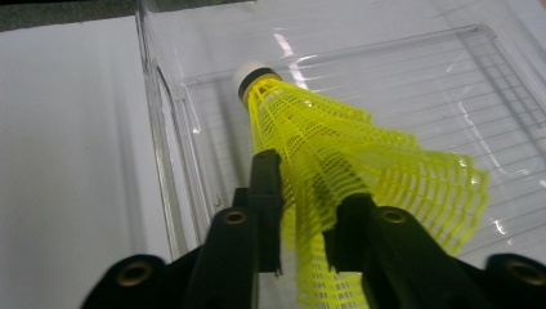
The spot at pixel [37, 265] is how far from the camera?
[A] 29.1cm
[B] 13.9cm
[B] 13.9cm

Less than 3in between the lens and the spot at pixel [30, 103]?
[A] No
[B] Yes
[A] No

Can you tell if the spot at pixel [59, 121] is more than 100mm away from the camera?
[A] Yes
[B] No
[A] Yes

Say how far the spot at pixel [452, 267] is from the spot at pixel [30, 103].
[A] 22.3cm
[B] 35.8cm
[A] 22.3cm

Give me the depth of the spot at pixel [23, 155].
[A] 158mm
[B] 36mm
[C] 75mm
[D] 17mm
[A] 158mm

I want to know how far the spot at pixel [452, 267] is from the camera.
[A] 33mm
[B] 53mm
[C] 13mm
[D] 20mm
[B] 53mm

